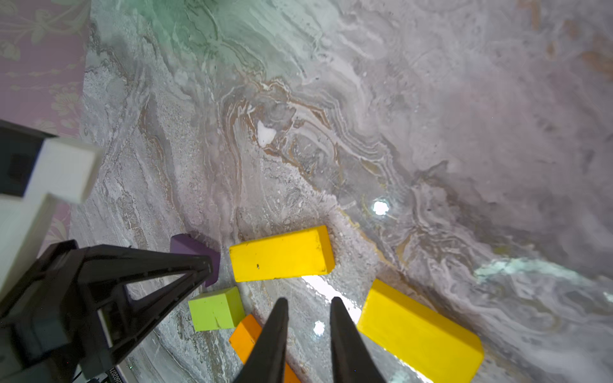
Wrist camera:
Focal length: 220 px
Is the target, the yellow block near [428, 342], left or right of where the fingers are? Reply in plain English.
It's right for the yellow block near [428, 342].
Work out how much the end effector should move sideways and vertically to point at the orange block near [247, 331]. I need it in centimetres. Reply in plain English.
Go 5.2 cm to the left and 9.9 cm down.
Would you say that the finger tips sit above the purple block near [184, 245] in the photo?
No.
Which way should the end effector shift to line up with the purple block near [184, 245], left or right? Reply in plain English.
Left, judging by the image.
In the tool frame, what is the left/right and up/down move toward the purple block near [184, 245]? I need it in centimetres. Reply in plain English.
Aligning the claw with the purple block near [184, 245] in the tool frame takes 12.7 cm to the left and 6.0 cm down.
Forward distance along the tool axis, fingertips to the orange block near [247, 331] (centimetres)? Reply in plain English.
5.1 cm ahead.
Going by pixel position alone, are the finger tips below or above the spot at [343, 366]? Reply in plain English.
In the image, the finger tips are above the spot at [343, 366].
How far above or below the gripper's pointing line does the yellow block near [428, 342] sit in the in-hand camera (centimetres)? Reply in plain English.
Just 3.7 cm down.
